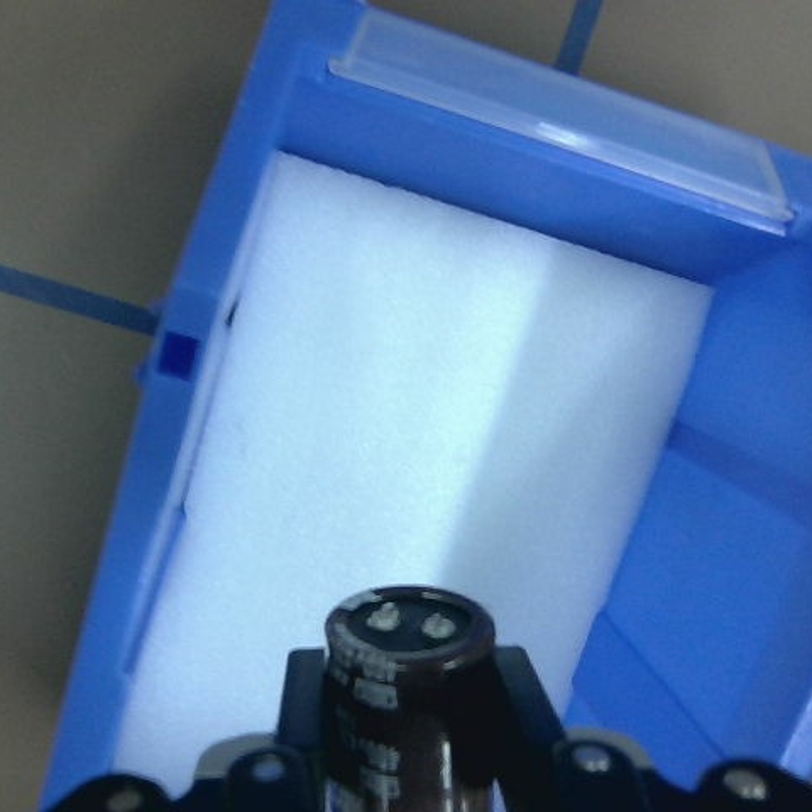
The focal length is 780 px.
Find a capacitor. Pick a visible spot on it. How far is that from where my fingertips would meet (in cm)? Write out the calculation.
Where the fingertips would meet: at (406, 695), depth ≈ 16.0 cm
Capacitor: at (408, 694), depth ≈ 12.6 cm
Forward = object depth − fingertip depth = 12.6 − 16.0 = -3.4 cm
Right of the fingertips ≈ -0.2 cm
Down from the fingertips ≈ -1.3 cm
Straight-line distance = √(forward² + right² + down²) = √((-3.4)² + (-0.2)² + (-1.3)²) = 3.6 cm
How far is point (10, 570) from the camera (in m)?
0.321
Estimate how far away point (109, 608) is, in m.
0.190
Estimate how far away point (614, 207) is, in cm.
27.2
